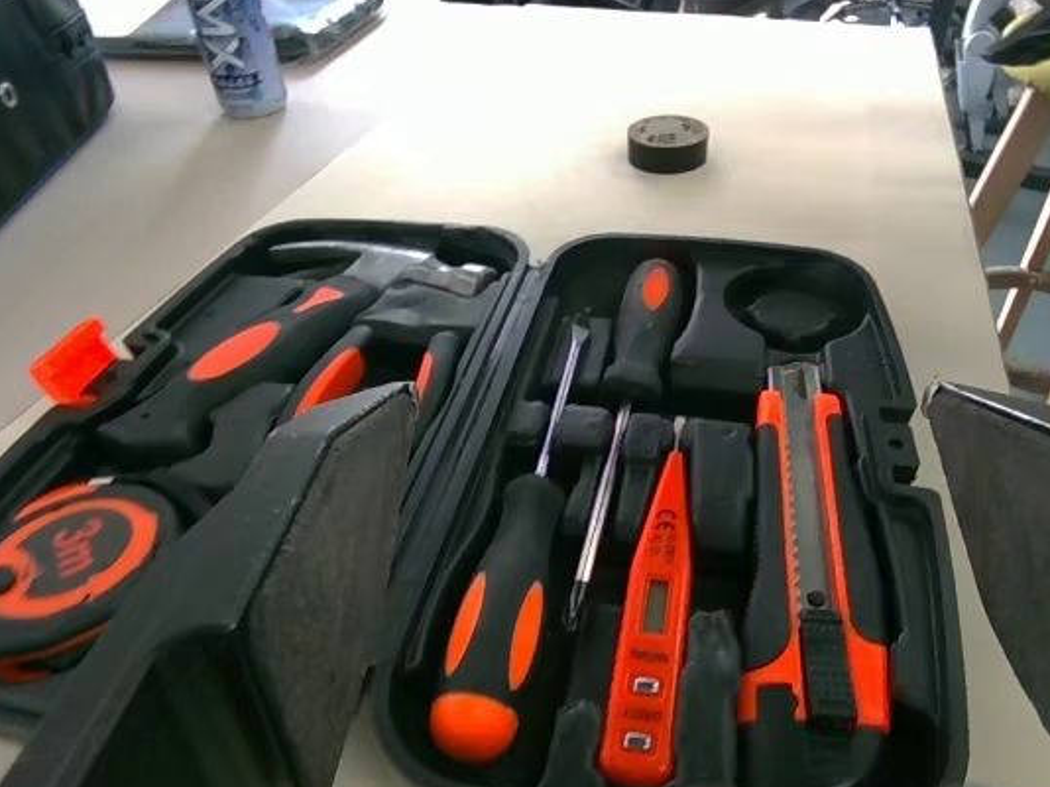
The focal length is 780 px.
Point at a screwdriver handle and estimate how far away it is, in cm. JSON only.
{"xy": [647, 317], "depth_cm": 30.6}
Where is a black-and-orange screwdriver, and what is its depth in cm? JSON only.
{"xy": [496, 638], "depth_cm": 19.8}
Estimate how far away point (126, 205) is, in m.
0.461
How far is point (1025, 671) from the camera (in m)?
0.078
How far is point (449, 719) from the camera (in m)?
0.183
